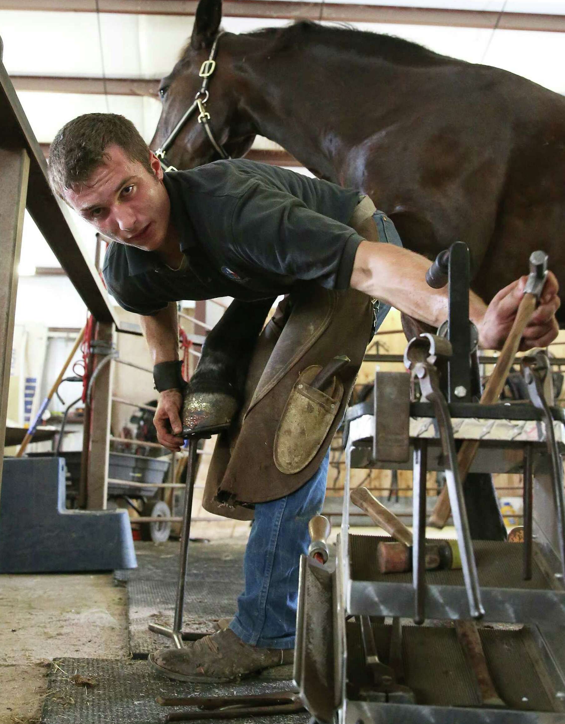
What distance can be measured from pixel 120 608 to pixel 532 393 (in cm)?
179

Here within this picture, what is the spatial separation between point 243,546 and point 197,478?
115 inches

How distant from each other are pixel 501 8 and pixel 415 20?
0.68 m

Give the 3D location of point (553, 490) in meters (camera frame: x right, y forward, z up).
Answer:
(0.34, 0.89, -0.16)

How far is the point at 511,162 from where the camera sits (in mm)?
1947

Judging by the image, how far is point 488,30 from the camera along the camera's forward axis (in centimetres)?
588

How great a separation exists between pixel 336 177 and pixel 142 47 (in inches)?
185

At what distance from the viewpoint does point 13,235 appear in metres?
1.72

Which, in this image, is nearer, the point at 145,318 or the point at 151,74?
the point at 145,318

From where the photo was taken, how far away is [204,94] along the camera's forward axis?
252 centimetres

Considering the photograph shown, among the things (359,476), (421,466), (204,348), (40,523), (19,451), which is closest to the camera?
(421,466)

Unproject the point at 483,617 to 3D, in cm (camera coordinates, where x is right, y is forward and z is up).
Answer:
(22, 77, -28)

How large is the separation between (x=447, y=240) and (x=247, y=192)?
65 centimetres

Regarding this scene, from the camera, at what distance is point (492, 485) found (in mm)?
1961

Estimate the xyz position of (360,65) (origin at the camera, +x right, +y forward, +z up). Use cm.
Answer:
(25, 227, 96)

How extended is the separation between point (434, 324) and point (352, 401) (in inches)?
220

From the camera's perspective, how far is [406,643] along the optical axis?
1046mm

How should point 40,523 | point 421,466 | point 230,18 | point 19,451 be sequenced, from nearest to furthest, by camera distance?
1. point 421,466
2. point 40,523
3. point 19,451
4. point 230,18

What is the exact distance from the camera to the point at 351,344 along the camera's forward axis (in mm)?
1559

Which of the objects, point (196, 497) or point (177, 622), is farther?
point (196, 497)

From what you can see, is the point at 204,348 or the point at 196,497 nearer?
the point at 204,348

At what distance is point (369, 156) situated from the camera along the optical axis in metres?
2.02

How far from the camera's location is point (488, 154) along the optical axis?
6.31 ft
